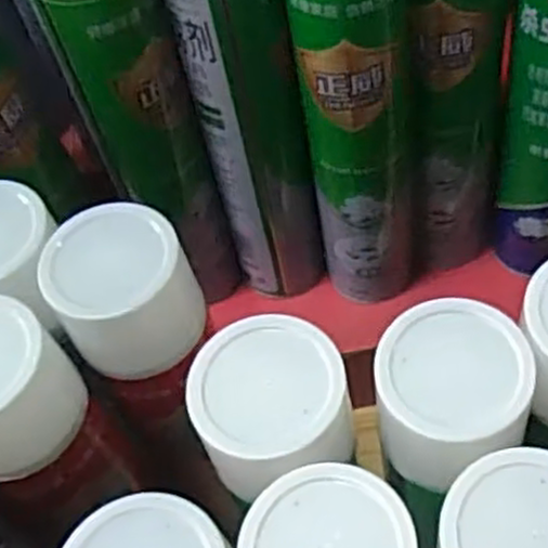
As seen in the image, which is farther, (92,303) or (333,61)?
(333,61)

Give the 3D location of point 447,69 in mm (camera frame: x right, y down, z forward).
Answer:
(102, -120, 474)

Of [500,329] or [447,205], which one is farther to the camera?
[447,205]

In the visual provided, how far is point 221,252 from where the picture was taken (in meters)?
0.62

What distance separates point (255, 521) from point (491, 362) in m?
0.11

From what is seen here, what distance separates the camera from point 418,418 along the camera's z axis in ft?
1.04

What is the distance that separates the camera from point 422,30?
45.8cm

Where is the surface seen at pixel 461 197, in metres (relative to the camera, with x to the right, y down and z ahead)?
(0.136, -0.055, 0.583)

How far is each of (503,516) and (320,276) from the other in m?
0.37

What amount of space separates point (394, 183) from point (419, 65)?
0.307 ft

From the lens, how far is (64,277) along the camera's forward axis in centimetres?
37.1

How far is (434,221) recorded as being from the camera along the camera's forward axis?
0.60 meters

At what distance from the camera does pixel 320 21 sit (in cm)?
42.0

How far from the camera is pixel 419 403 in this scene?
319mm

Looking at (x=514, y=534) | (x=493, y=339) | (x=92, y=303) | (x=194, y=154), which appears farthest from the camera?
(x=194, y=154)

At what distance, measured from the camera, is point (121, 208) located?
0.39 m

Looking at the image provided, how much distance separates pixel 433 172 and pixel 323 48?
153 millimetres

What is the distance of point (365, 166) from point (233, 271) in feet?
0.51

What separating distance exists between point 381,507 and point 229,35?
0.860 feet

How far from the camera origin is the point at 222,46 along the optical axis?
44.4 cm

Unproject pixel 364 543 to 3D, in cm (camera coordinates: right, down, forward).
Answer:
(3.2, 9.5, 28.8)

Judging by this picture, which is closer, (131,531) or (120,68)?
(131,531)

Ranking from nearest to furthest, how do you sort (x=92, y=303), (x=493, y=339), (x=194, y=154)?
(x=493, y=339) < (x=92, y=303) < (x=194, y=154)
